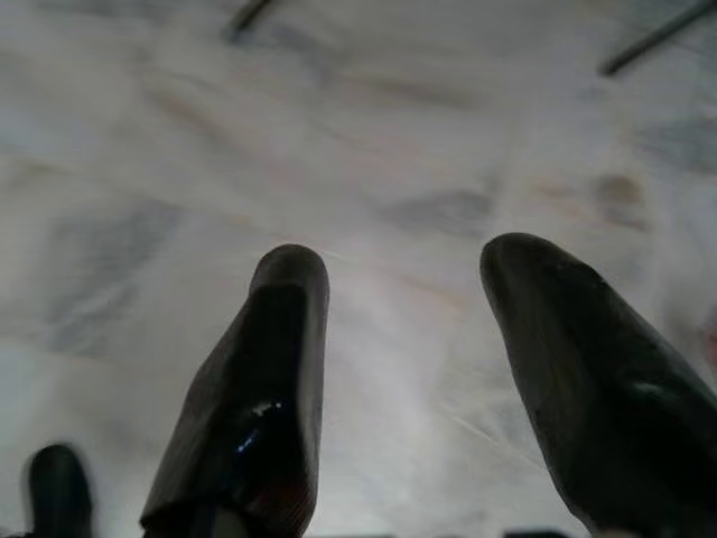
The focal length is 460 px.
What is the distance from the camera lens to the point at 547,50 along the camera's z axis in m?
0.865

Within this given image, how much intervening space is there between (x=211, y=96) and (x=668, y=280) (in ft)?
2.872

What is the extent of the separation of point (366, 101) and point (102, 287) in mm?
528

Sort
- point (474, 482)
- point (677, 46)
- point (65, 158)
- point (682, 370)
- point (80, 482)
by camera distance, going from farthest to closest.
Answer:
point (677, 46), point (65, 158), point (474, 482), point (80, 482), point (682, 370)

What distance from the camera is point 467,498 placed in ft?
2.098

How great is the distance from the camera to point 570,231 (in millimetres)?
804

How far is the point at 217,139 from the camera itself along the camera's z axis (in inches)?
30.80

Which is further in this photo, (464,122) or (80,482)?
(464,122)

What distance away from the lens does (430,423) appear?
0.660 metres

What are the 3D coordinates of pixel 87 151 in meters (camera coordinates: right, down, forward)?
(-0.469, -0.189, 0.770)

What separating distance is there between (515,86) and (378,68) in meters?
0.260

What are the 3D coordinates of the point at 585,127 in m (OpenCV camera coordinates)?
(0.417, -0.252, 0.843)

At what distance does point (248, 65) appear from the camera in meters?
0.807

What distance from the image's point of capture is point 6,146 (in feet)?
2.523

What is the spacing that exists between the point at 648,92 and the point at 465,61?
0.362 m

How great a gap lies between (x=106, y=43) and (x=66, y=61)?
0.077 meters

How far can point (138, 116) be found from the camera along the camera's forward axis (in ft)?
2.580

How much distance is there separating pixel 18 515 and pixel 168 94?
0.660 metres

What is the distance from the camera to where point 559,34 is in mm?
875

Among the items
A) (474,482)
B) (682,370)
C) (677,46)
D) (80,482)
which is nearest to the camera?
(682,370)

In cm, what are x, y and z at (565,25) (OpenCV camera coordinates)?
(39.6, -46.2, 88.0)

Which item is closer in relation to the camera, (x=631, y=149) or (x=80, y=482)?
(x=80, y=482)

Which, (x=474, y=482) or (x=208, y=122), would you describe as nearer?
(x=474, y=482)
